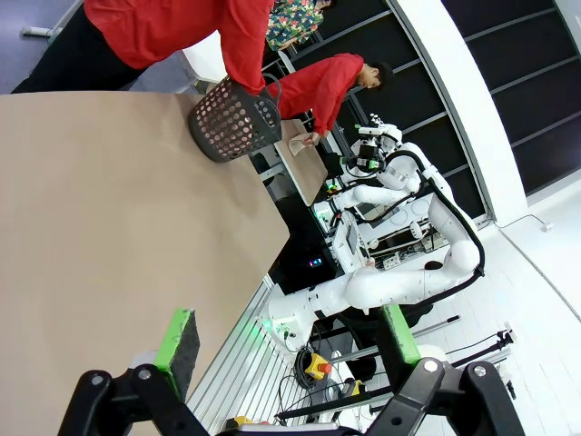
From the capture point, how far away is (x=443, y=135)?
14.479 feet

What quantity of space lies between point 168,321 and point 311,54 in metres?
4.696

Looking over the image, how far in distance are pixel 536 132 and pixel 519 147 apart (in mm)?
396

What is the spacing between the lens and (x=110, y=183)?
536mm

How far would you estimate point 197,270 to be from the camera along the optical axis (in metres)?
0.672

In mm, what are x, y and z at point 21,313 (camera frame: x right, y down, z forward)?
(-333, 112, 300)

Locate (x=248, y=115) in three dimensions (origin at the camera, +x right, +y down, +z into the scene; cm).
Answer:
(-10.5, -27.2, 80.0)

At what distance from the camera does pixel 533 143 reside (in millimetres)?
3861

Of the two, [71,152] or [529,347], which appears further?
[529,347]

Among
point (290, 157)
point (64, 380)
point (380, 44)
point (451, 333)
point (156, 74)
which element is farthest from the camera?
point (380, 44)

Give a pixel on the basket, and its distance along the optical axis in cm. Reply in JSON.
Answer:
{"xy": [234, 123], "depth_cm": 81.7}

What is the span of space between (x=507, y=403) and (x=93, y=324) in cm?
48.1

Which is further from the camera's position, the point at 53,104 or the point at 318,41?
the point at 318,41

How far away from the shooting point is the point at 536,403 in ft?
5.586

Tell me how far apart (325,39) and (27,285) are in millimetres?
4863

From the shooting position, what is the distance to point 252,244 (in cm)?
93.7

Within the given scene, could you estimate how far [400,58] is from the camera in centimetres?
413.0

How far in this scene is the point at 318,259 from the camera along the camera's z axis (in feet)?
9.735
